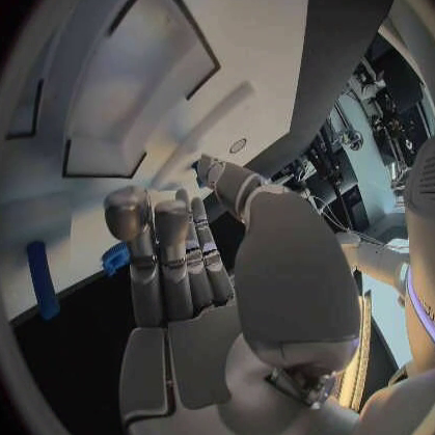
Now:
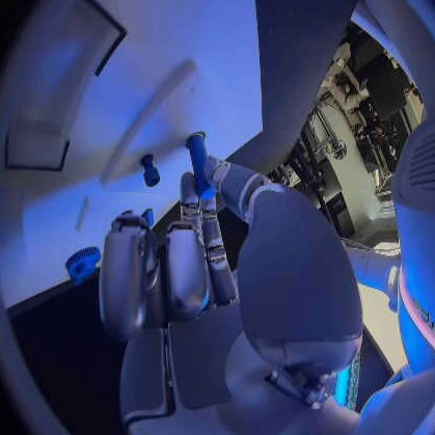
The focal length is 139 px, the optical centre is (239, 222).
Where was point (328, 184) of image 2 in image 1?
[344, 175]
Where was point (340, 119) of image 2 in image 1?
[356, 109]
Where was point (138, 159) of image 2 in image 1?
[190, 163]
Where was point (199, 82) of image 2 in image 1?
[251, 99]
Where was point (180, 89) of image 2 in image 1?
[235, 105]
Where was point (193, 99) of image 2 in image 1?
[243, 112]
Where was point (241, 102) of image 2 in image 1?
[278, 111]
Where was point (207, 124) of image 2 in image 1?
[249, 131]
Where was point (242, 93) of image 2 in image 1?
[280, 105]
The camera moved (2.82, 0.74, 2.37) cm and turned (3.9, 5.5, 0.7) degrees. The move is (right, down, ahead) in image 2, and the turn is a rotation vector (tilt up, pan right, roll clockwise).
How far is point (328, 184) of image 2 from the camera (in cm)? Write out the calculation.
Match in image 1: (344, 175)
Lens distortion: too large to triangulate
Depth by eye ~ 126.8 cm
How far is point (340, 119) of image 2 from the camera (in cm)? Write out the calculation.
Match in image 1: (356, 109)
Lens distortion: too large to triangulate
Depth by eye ~ 202.3 cm
